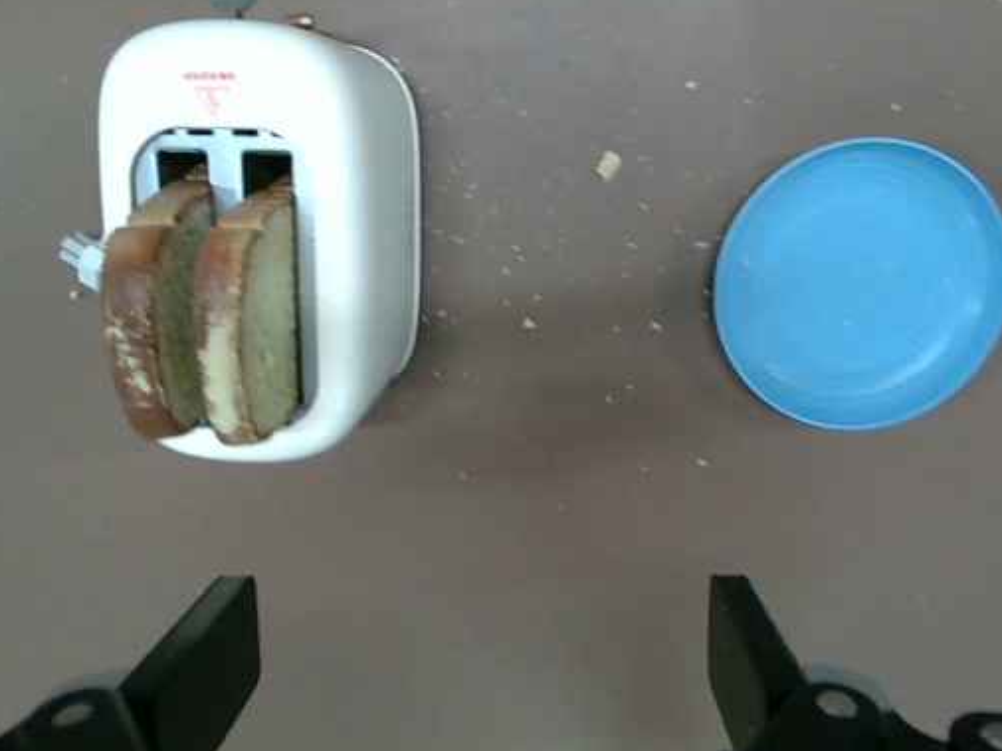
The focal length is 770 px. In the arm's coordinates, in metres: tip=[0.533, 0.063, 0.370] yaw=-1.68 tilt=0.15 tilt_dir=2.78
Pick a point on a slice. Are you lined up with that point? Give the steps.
Slice: pixel (246, 274)
Spot straight below the gripper: (538, 264)
Error right in the image ≈ -0.112 m
Error up in the image ≈ 0.039 m
Image right, in the arm's axes = (cos(yaw), sin(yaw)) = (cos(-1.68), sin(-1.68)) = (-0.109, -0.994)
Image up, in the arm's axes = (-sin(yaw), cos(yaw)) = (0.994, -0.109)
Move = error right * image right + error up * image up = -0.112 * (-0.109, -0.994) + 0.039 * (0.994, -0.109) = (0.051, 0.107) m
Target = tip + move = (0.533, 0.063) + (0.051, 0.107) = (0.584, 0.170) m
Length of the move = sqrt(0.051^2 + 0.107^2) = 0.119 m
Lined up (within 0.02 m)? 0.119 >= 0.02, so no
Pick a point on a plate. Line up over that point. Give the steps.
Plate: pixel (864, 284)
Spot straight below the gripper: (538, 264)
Error right in the image ≈ 0.224 m
Error up in the image ≈ -0.016 m
Image right, in the arm's axes = (cos(yaw), sin(yaw)) = (cos(-1.68), sin(-1.68)) = (-0.109, -0.994)
Image up, in the arm's axes = (-sin(yaw), cos(yaw)) = (0.994, -0.109)
Move = error right * image right + error up * image up = 0.224 * (-0.109, -0.994) + (-0.016) * (0.994, -0.109) = (-0.040, -0.221) m
Target = tip + move = (0.533, 0.063) + (-0.040, -0.221) = (0.493, -0.158) m
Length of the move = sqrt((-0.040)^2 + (-0.221)^2) = 0.225 m
Lined up before the move (within 0.02 m)? 0.225 >= 0.02, so no
